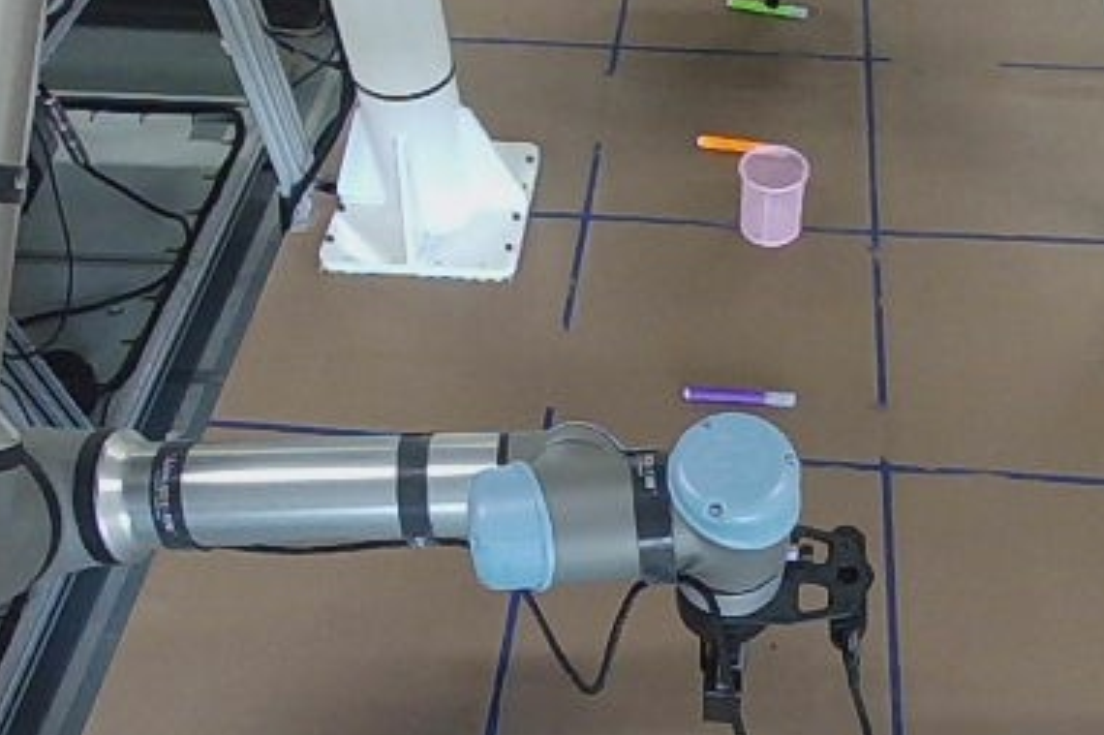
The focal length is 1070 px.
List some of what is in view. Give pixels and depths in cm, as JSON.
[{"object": "orange highlighter pen", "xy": [704, 140], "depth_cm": 157.1}, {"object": "pink translucent pen holder", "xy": [774, 193], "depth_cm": 139.5}]
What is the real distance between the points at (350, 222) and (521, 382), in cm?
37.2
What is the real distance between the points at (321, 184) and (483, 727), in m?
0.814
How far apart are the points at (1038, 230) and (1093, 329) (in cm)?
18.9
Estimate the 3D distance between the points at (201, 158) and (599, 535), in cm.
251.9
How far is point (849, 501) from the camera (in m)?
1.217
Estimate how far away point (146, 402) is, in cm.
225.2
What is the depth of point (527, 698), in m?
1.075
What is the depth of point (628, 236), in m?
1.462
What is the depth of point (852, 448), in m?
1.259
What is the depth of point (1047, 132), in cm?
159.9
